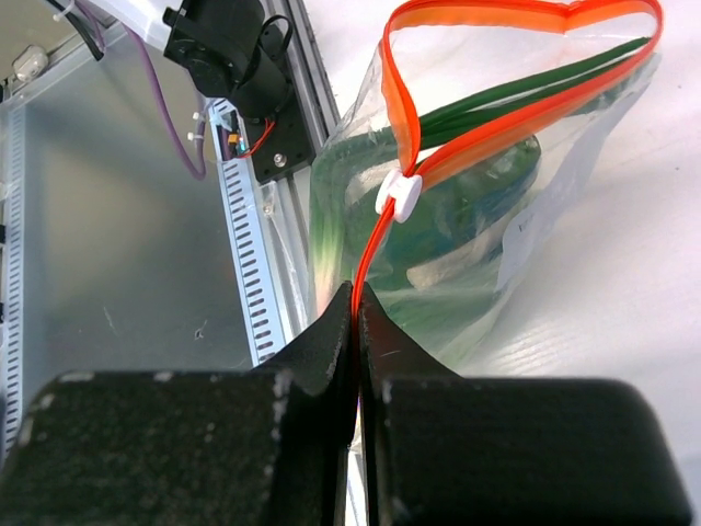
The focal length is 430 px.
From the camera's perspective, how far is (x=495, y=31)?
0.411 meters

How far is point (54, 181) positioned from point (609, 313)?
2.349ft

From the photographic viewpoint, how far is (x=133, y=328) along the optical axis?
0.489m

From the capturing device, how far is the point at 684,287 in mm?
304

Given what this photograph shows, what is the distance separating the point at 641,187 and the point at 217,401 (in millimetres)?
383

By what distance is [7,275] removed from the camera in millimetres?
604

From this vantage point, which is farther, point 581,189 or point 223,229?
point 223,229

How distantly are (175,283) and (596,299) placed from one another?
16.41 inches

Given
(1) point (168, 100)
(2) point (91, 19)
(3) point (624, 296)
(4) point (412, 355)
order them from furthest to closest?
1. (2) point (91, 19)
2. (1) point (168, 100)
3. (3) point (624, 296)
4. (4) point (412, 355)

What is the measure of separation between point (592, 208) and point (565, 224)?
0.90 inches

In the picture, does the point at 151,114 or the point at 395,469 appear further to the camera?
the point at 151,114

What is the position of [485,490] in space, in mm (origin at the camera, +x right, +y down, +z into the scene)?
(10, 17, 32)

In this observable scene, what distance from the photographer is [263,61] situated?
0.425m

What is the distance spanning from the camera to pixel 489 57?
0.407 m

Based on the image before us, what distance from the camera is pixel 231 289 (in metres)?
0.450

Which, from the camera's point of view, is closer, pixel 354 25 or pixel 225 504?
pixel 225 504

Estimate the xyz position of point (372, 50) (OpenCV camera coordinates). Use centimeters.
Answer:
(1.9, -23.2, 46.1)

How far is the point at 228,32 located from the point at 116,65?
14.89 inches

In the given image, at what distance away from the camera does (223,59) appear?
0.373m

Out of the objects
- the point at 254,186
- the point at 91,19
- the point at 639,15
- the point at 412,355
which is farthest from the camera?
the point at 91,19

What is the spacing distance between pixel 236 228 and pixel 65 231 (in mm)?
288

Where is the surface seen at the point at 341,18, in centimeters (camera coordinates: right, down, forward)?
(-1.7, -28.6, 49.0)

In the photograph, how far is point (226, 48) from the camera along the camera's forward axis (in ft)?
1.204
